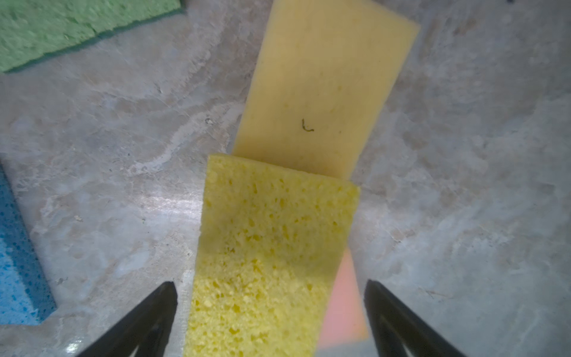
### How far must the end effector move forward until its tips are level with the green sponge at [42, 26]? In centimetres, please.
approximately 6.1 cm

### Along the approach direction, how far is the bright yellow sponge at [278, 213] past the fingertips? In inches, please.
approximately 0.9 in

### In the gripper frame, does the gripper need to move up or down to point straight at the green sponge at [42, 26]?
up

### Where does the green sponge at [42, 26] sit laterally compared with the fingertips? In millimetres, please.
left: 113 mm

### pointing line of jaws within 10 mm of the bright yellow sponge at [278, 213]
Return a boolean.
false

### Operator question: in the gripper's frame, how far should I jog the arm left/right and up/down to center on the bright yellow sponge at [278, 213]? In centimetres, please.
right: 0.5 cm, up: 2.7 cm

